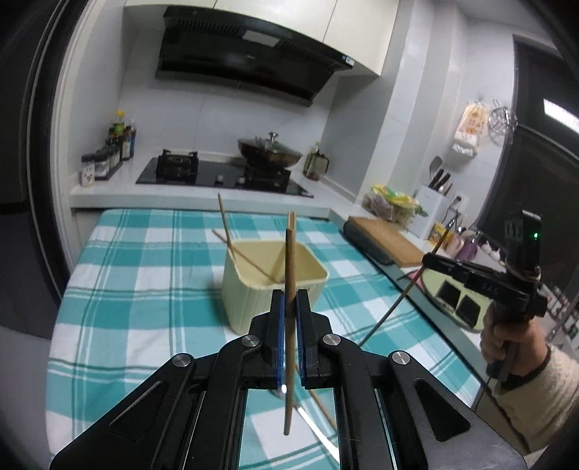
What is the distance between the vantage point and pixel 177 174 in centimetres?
79.0

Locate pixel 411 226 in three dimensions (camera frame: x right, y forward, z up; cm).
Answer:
(61.4, 98.1, 6.5)

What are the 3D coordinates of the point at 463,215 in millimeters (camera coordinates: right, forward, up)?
(869, 852, 118)

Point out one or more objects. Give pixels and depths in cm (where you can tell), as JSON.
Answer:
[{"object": "wooden chopstick", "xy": [288, 260]}, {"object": "table", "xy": [265, 424], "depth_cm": 23.0}, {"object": "cream utensil holder", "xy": [253, 293], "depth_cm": 31.0}]

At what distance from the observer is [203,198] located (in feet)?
2.25

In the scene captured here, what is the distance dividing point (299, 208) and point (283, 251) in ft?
1.45

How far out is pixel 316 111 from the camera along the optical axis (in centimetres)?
123.8

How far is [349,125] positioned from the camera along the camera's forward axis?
1116mm

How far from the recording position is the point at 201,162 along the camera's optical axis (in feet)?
3.36

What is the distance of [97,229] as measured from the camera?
458 millimetres

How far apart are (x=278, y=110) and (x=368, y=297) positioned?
111.8 centimetres

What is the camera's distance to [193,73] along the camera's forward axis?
774 mm

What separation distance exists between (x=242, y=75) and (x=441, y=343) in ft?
4.36

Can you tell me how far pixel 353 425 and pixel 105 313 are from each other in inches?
17.02

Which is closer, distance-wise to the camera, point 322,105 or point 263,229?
point 263,229

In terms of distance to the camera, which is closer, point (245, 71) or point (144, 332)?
point (144, 332)

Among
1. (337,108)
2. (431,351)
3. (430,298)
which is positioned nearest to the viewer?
(431,351)

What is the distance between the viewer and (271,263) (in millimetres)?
457
